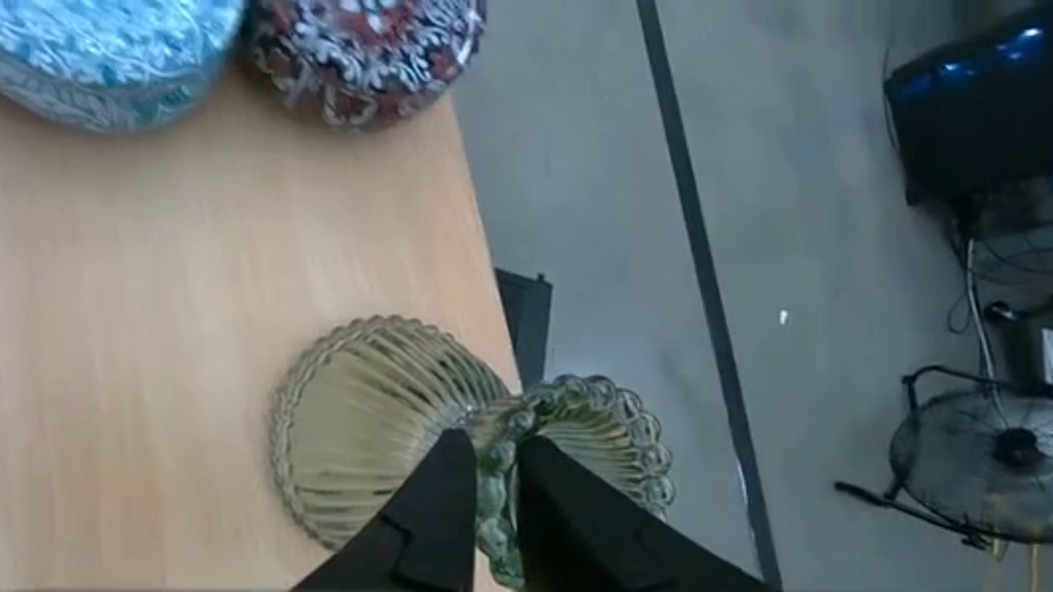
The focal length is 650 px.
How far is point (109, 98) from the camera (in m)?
0.134
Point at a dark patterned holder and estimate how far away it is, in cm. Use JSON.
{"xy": [359, 60], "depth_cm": 15.3}
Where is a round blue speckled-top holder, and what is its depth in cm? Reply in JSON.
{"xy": [109, 62], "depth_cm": 12.7}
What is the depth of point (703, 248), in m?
1.670
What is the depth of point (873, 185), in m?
2.039
